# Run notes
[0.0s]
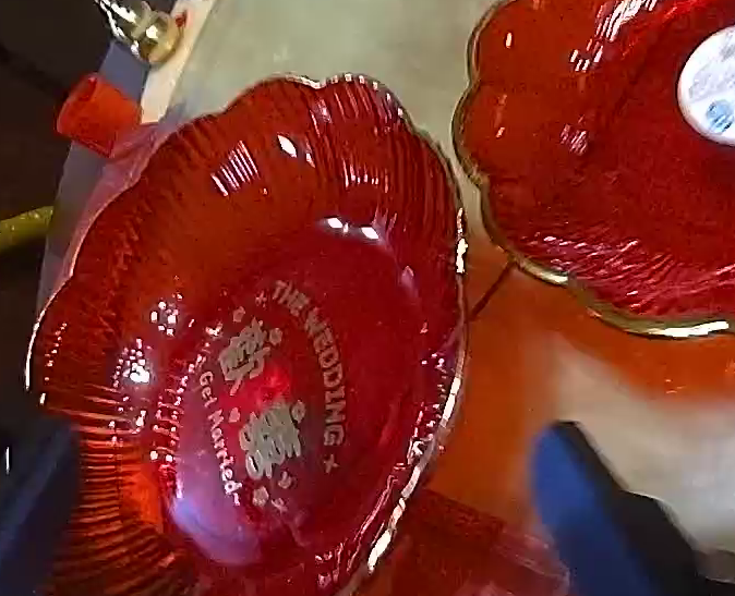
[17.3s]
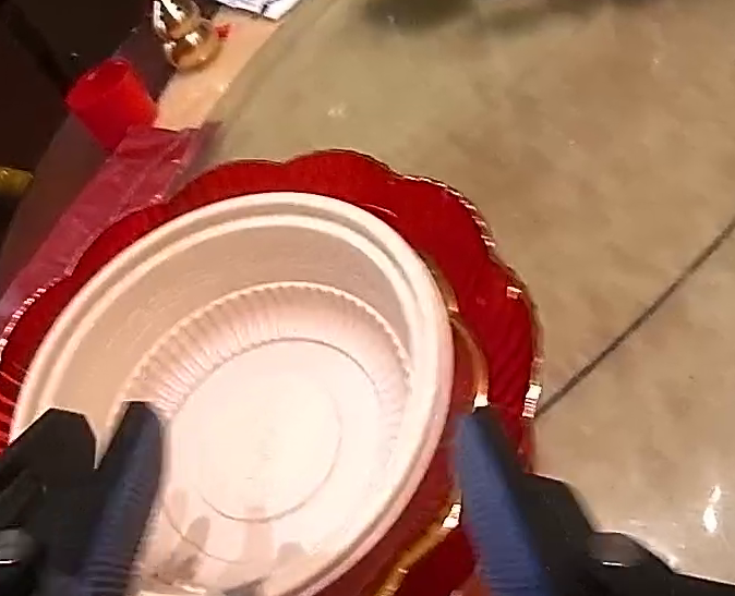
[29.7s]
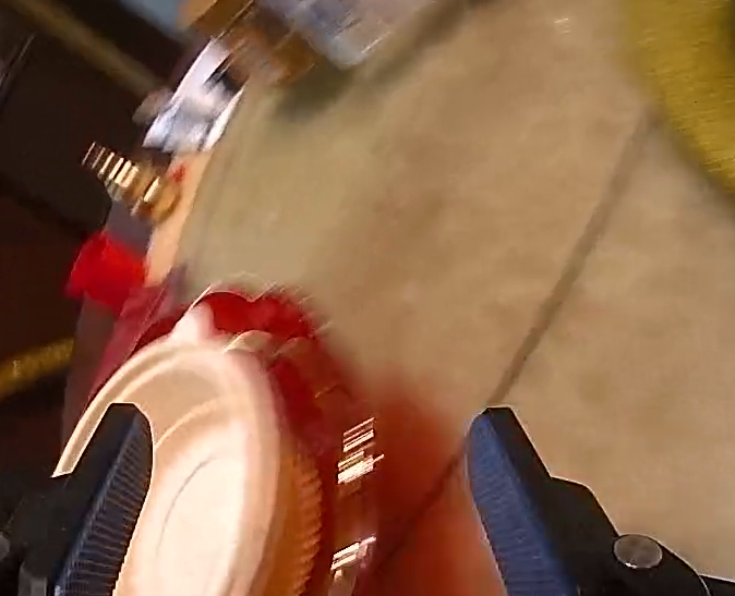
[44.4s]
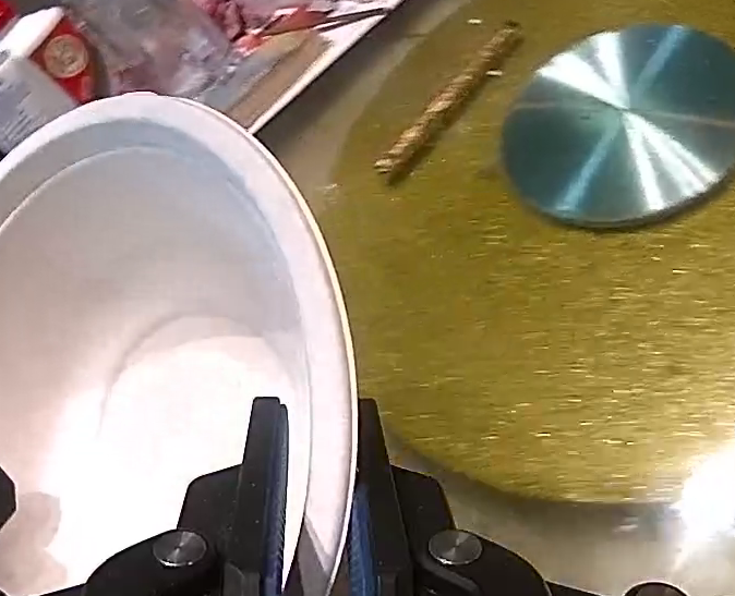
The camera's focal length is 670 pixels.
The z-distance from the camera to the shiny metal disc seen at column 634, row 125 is 25.9 cm.
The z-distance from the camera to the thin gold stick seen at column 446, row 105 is 33.1 cm.
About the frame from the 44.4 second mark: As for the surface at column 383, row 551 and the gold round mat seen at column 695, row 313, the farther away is the gold round mat seen at column 695, row 313.
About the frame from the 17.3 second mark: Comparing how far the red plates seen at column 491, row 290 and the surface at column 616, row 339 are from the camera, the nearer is the red plates seen at column 491, row 290.
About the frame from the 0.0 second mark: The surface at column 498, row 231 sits 16.5 cm from the camera.
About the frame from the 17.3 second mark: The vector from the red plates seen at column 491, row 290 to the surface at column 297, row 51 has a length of 30.6 cm.
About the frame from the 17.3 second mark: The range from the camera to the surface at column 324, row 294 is 22.4 cm.
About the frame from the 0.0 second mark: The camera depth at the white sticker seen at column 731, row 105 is 16.5 cm.
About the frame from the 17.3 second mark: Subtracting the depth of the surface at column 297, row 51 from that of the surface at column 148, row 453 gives -31.6 cm.
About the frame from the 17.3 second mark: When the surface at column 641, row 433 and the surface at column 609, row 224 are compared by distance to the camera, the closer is the surface at column 641, row 433.
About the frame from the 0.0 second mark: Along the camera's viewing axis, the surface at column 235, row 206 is 24.9 cm out.
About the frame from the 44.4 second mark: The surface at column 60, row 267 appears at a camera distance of 18.2 cm.
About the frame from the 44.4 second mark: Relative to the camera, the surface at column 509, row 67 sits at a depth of 32.8 cm.
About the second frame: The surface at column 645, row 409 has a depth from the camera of 22.2 cm.
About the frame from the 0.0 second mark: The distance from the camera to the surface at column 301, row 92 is 21.7 cm.
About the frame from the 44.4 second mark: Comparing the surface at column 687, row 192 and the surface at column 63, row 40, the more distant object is the surface at column 63, row 40.
